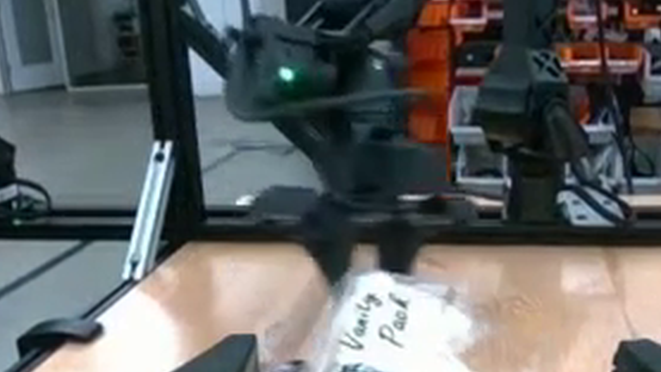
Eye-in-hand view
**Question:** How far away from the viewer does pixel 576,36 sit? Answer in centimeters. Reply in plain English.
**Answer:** Pixel 576,36 sits 215.3 cm from the camera.

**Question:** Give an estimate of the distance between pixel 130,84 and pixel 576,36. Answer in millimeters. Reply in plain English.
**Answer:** Measured in 3D, the distance from pixel 130,84 to pixel 576,36 is 3043 mm.

